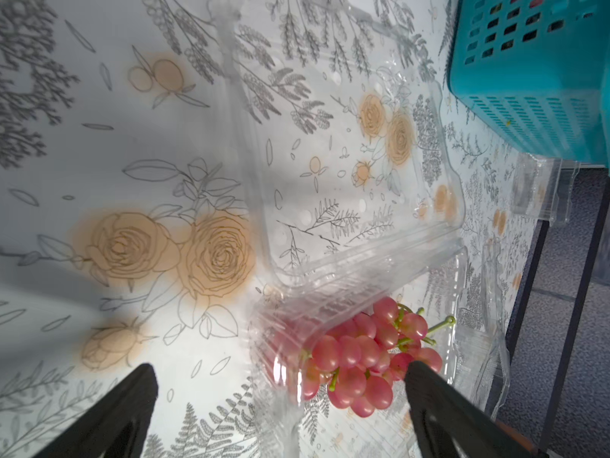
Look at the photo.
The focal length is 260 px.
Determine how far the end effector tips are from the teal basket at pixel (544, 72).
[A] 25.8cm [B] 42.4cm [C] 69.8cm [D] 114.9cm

[A] 25.8cm

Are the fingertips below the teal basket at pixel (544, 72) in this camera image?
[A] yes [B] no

[A] yes

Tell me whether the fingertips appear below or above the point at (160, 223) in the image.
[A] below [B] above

[A] below

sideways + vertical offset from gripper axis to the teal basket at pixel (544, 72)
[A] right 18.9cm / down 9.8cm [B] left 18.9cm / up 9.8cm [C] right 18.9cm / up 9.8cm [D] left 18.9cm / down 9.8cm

[C] right 18.9cm / up 9.8cm

